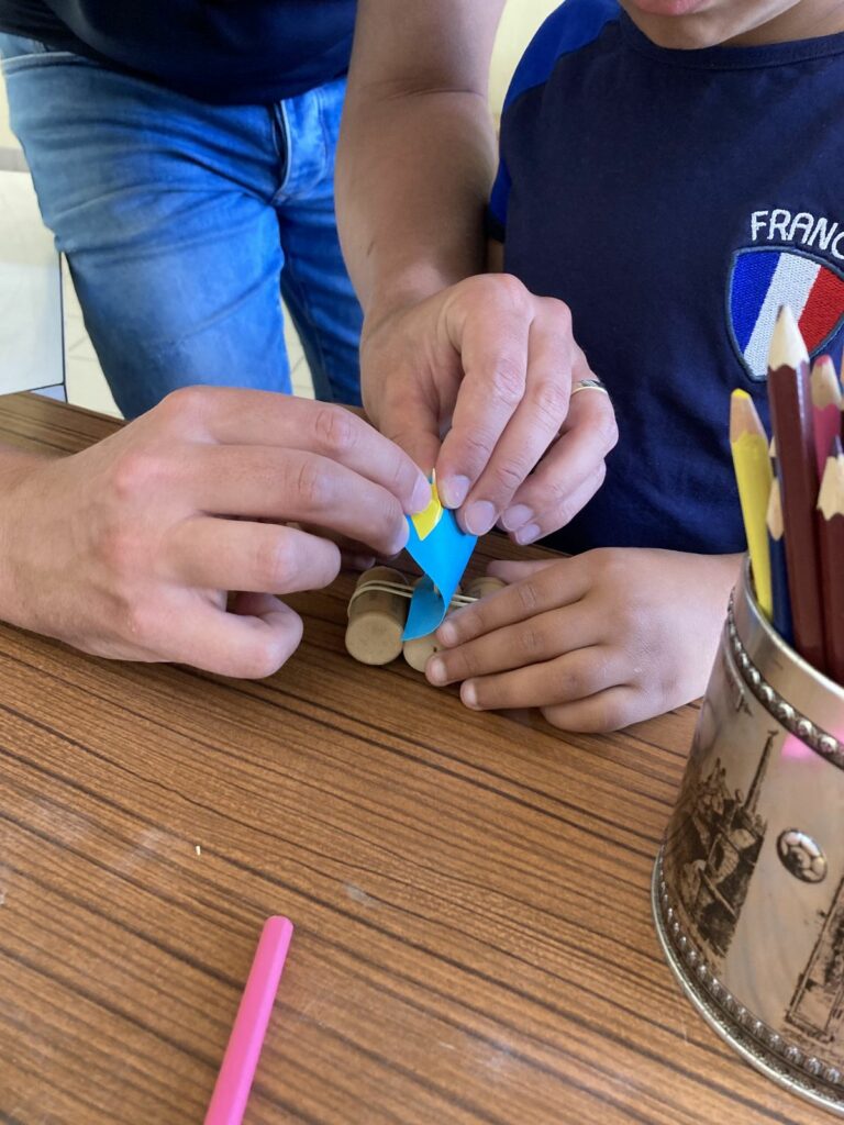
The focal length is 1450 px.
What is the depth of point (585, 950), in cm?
46.8
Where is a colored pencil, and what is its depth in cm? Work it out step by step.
Pixel: (798, 480)
Edges: (785, 305), (814, 666)
Apparent span = √((814 - 785)² + (666 - 305)²) = 362 px
Real span ≈ 9.8 cm
Depth = focal length · real span / apparent span = 1450 · 9.8 / 362 = 39.3 cm
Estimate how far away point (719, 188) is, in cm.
67.9
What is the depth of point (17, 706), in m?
0.536
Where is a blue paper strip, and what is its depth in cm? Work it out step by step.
Pixel: (436, 572)
Edges: (420, 636), (453, 512)
Apparent span = √((453 - 420)² + (636 - 512)²) = 128 px
Real span ≈ 5.1 cm
Depth = focal length · real span / apparent span = 1450 · 5.1 / 128 = 57.8 cm
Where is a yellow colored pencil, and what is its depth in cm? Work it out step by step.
Pixel: (752, 489)
Edges: (741, 390), (767, 617)
Apparent span = √((767 - 741)² + (617 - 390)²) = 228 px
Real span ≈ 6.4 cm
Depth = focal length · real span / apparent span = 1450 · 6.4 / 228 = 40.7 cm
